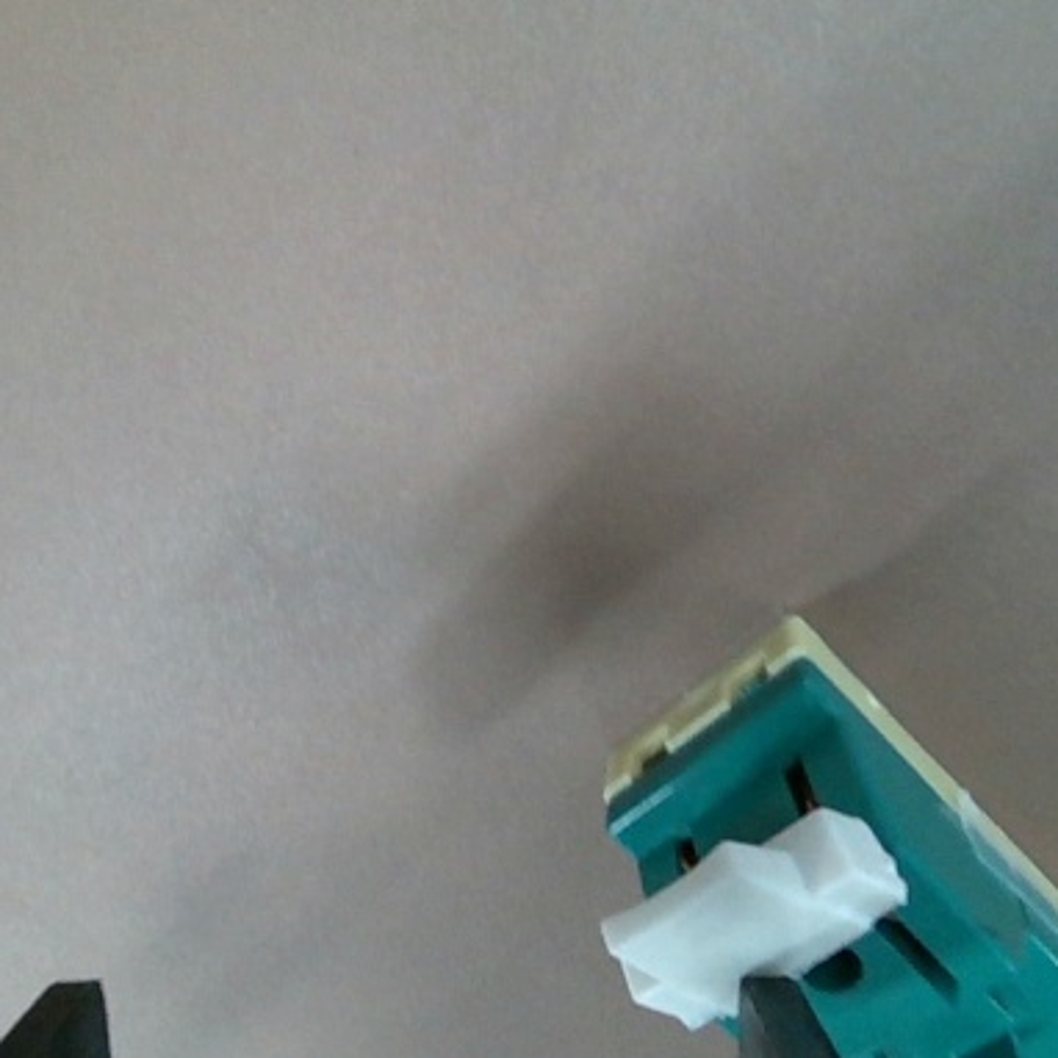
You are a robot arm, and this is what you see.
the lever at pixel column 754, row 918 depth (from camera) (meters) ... 0.14
